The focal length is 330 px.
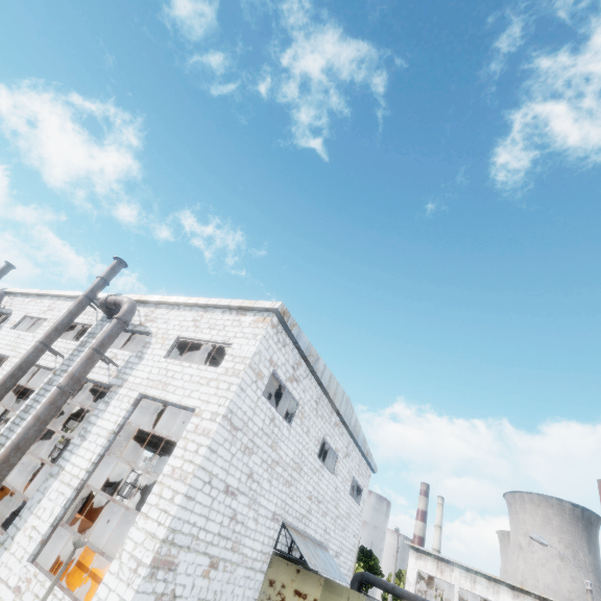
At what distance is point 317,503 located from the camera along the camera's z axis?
16.8 metres

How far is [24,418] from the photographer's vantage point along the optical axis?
13.4m

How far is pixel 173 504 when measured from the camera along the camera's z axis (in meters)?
8.94

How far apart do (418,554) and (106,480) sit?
34608 mm

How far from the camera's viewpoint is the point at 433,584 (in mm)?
50363

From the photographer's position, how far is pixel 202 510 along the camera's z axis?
9.70m

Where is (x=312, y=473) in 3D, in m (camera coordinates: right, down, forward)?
(0.53, 8.24, 16.12)

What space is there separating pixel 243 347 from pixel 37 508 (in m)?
7.94

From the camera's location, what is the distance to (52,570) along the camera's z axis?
11.6 m

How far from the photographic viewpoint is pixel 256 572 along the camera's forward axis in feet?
40.2

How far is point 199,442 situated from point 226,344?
3580 mm

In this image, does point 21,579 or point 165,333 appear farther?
point 165,333

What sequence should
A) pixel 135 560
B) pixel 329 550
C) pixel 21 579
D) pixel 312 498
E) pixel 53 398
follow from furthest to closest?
pixel 329 550
pixel 312 498
pixel 53 398
pixel 21 579
pixel 135 560

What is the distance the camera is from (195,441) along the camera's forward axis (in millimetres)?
9987

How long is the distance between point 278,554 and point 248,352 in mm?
8564

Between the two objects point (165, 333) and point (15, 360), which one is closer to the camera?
point (165, 333)

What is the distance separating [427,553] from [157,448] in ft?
105

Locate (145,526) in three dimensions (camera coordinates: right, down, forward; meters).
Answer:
(-4.08, 5.94, 8.80)

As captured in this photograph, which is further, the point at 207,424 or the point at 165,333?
the point at 165,333

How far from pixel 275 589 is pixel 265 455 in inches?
205

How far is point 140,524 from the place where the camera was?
889 cm

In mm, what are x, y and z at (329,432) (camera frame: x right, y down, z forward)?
(1459, 6952, 17725)

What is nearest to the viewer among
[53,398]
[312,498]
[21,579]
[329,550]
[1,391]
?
[21,579]
